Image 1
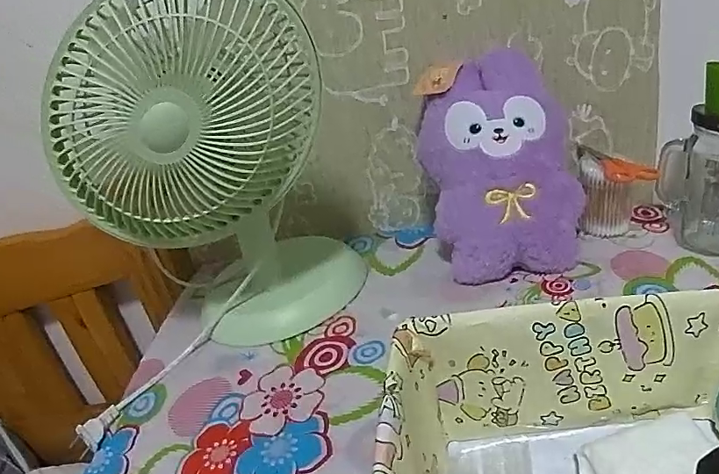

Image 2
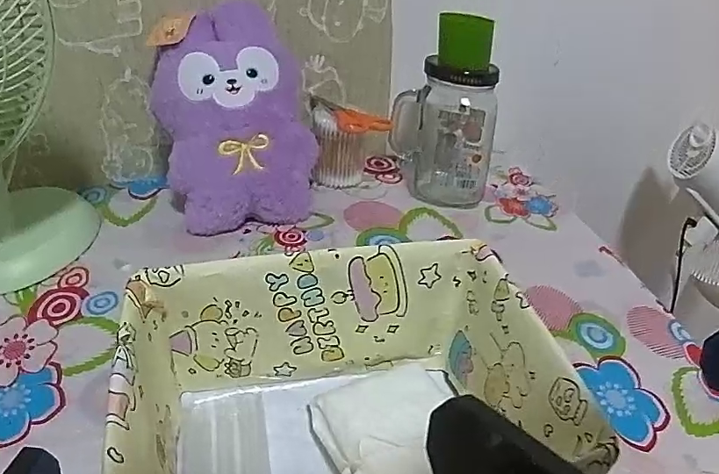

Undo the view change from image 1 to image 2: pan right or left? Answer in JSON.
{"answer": "left"}
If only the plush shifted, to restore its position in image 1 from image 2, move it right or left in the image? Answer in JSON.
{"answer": "right"}
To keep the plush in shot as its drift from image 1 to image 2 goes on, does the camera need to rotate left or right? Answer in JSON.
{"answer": "left"}
